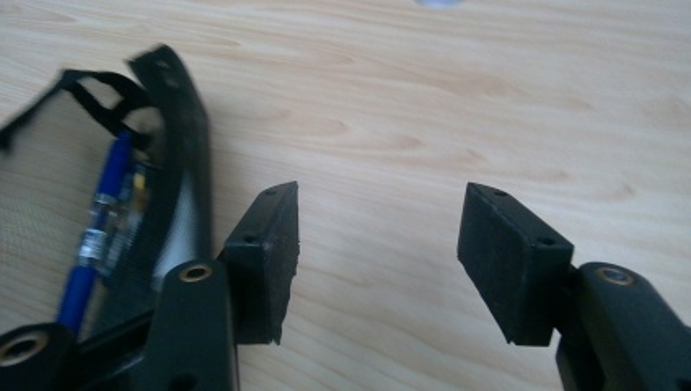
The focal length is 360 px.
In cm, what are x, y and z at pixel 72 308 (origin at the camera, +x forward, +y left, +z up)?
(17.3, 13.4, -5.6)

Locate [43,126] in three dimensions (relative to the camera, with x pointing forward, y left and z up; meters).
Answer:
(0.262, 0.225, 0.051)

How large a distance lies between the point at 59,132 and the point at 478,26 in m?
0.322

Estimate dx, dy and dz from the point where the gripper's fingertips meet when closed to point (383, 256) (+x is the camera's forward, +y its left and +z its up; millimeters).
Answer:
(73, -12, -26)

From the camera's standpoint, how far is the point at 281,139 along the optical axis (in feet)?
0.763

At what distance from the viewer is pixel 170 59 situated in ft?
0.640

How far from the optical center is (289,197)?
0.325 feet

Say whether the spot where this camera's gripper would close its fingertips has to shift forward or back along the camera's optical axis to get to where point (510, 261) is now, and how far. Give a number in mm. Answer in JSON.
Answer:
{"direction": "back", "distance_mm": 33}

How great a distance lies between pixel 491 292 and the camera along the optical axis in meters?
0.088

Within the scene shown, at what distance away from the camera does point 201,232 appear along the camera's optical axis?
0.162 m

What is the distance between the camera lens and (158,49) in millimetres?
198

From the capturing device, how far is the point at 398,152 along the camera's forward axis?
0.218m

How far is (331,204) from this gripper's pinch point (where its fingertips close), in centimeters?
9.4

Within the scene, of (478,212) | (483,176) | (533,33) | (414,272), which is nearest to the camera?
(478,212)

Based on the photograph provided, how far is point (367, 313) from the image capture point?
172 millimetres

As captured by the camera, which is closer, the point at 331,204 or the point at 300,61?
the point at 331,204

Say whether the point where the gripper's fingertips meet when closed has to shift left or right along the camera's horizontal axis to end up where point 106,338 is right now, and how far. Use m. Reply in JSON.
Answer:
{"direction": "left", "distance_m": 0.051}

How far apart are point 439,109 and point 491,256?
6.40 inches

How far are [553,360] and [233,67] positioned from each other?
0.275m

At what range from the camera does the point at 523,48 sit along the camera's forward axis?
25.5 cm

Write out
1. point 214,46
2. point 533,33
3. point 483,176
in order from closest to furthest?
point 483,176 < point 533,33 < point 214,46

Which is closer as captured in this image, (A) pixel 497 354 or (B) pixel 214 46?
(A) pixel 497 354

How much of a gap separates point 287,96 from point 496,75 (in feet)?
0.479

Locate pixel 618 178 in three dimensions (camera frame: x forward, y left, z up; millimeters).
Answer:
(196, -152, 9)

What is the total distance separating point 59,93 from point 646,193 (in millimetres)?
310

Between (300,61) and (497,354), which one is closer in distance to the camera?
(497,354)

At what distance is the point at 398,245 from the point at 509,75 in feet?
0.485
